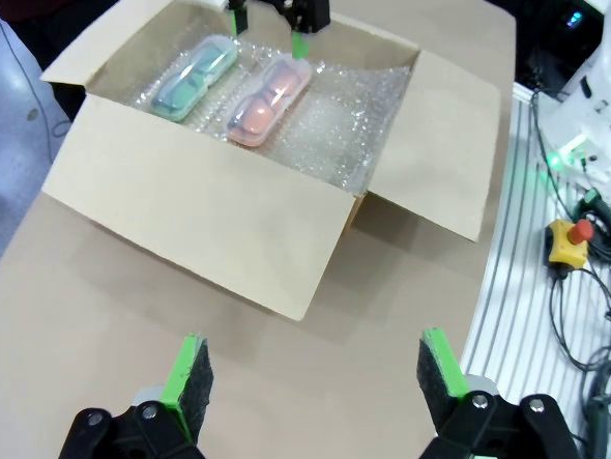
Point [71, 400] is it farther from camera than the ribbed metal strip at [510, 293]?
no
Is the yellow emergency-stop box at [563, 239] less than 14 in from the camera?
no
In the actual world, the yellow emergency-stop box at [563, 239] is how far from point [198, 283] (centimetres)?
62.0 cm
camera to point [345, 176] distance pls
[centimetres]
46.2 cm
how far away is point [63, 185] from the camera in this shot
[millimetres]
360 mm
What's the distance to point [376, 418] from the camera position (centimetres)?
36.6 cm
